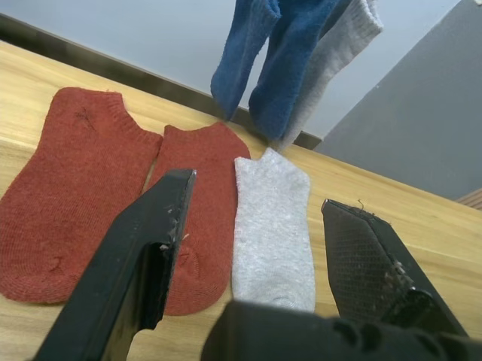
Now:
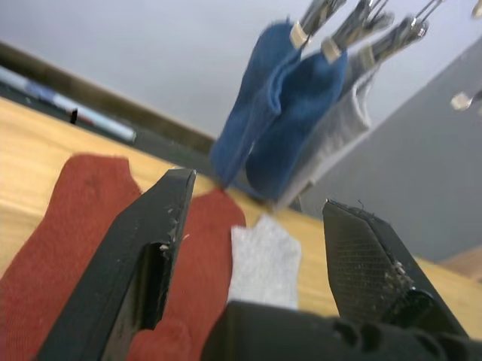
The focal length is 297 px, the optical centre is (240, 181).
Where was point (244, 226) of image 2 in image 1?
[248, 157]
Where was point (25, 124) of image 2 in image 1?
[9, 56]
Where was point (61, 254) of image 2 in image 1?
[57, 184]
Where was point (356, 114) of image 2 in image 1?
[365, 14]
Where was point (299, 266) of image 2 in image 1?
[308, 197]
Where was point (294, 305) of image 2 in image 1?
[304, 235]
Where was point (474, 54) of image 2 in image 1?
out of view
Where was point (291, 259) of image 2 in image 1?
[299, 190]
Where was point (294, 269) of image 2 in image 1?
[303, 200]
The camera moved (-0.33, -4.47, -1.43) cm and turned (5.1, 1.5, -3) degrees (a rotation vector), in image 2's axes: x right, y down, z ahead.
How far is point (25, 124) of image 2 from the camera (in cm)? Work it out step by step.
Same point in image 1: (9, 56)
Lens distortion: too large to triangulate
Estimated depth ≈ 28.1 cm
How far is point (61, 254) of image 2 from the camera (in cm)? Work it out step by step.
Same point in image 1: (57, 184)
Lens distortion: small
With the camera's turn undone = (57, 184) rotated by (-5.1, -1.5, 3) degrees = (45, 201)
Disparity in y = 201 − 254 = -53 px
Pixels from centre = 201 − 181 = 20 px
Depth = (focal length × move down − pixels from centre × move ahead) / disparity = (297 × (-4.47) − 20 × (-1.43)) / (-53) = (-1327.59 − (-28.6)) / (-53) = -1298.99 / (-53) = 24.5 cm
